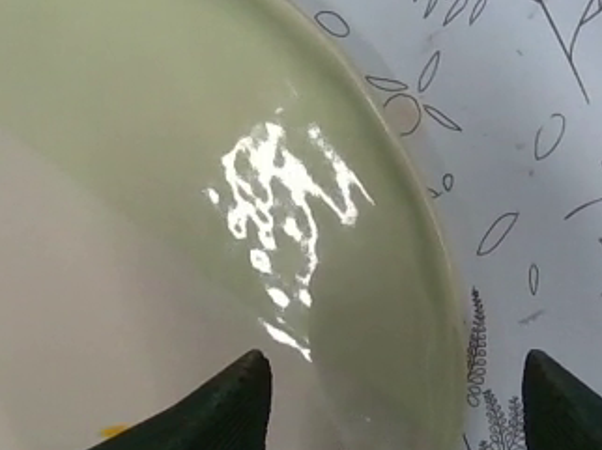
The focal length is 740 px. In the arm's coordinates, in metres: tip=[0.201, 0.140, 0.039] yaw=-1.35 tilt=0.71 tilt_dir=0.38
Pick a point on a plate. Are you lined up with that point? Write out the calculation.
Plate: at (98, 172)
Going straight down, the gripper lands at: (411, 331)
Error right in the picture: about -0.078 m
Error up in the picture: about 0.038 m
Picture right, in the arm's axes = (cos(yaw), sin(yaw)) = (cos(-1.35), sin(-1.35)) = (0.219, -0.976)
Picture up, in the arm's axes = (-sin(yaw), cos(yaw)) = (0.976, 0.219)
Move = error right * picture right + error up * picture up = -0.078 * (0.219, -0.976) + 0.038 * (0.976, 0.219) = (0.020, 0.084) m
New position = tip + move = (0.201, 0.140) + (0.020, 0.084) = (0.221, 0.224) m
Distance to move = sqrt(0.020^2 + 0.084^2) = 0.086 m
Lined up (within 0.02 m)? 0.086 >= 0.02, so no
